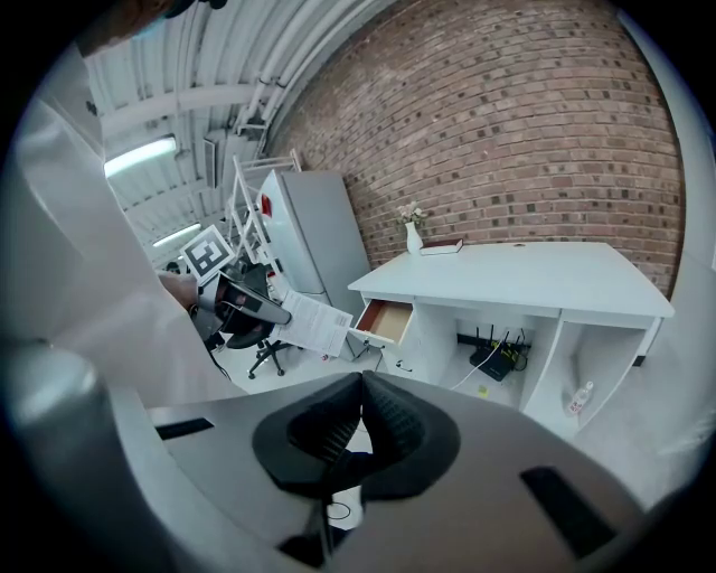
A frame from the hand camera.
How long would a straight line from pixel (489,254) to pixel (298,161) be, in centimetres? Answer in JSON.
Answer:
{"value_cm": 195.1}
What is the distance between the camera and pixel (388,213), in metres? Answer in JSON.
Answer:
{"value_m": 1.235}
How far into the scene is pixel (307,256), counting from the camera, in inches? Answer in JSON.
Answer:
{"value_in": 44.7}
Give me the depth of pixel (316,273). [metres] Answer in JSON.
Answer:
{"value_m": 1.186}
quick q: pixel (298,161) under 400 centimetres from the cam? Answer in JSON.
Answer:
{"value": true}
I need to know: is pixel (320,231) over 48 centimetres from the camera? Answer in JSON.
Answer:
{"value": true}
